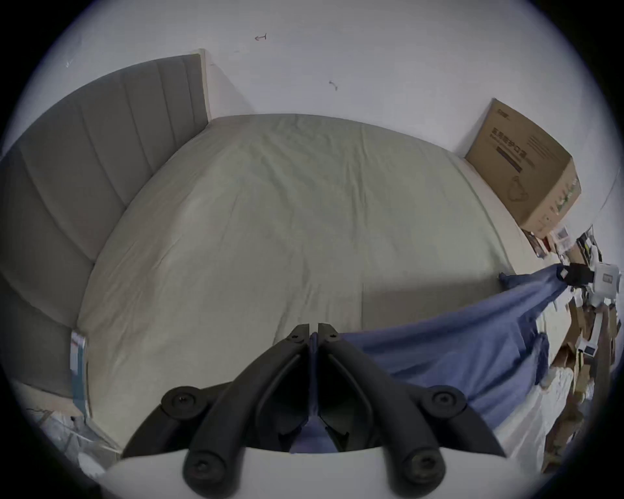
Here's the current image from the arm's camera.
Question: I need to know if the surface at x=162, y=187 is closer than 11 in to the camera.
Answer: no

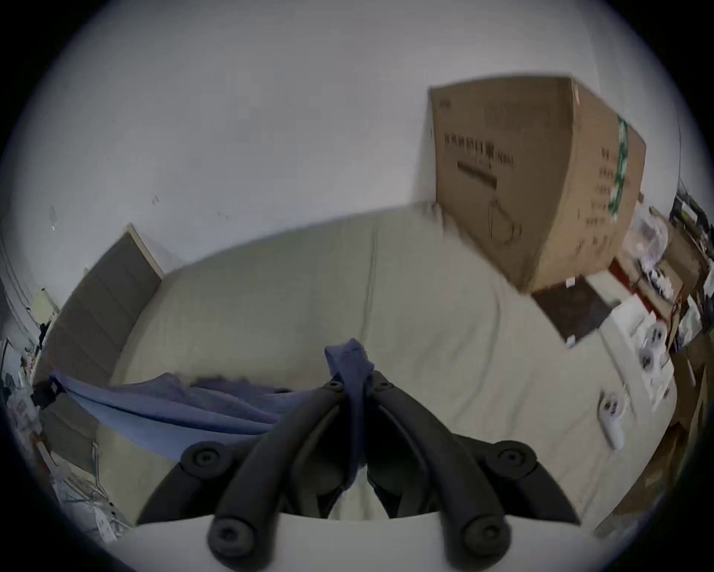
Question: I need to know if the surface at x=251, y=171 is closer than 50 in to the camera.
Answer: yes

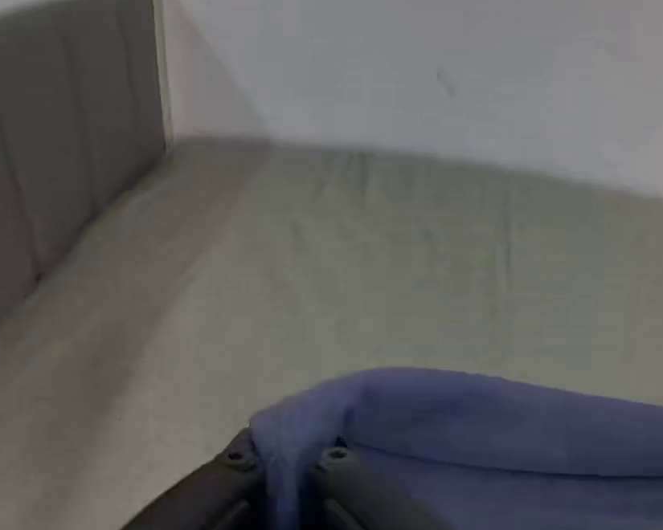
Question: I need to know if the surface at x=250, y=344 is closer than 30 in to the camera.
Answer: yes

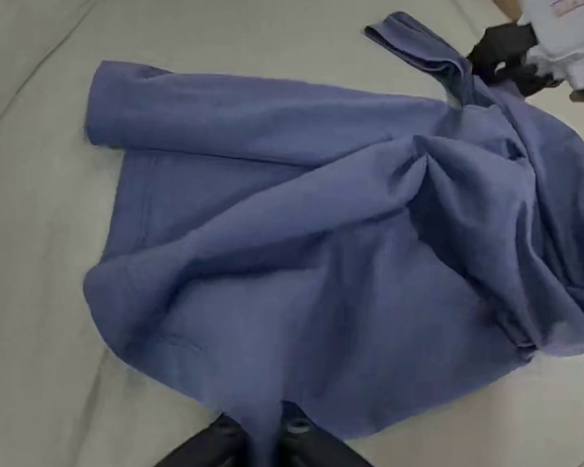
Question: I need to know if the surface at x=75, y=224 is closer than 9.6 in to the camera.
Answer: yes

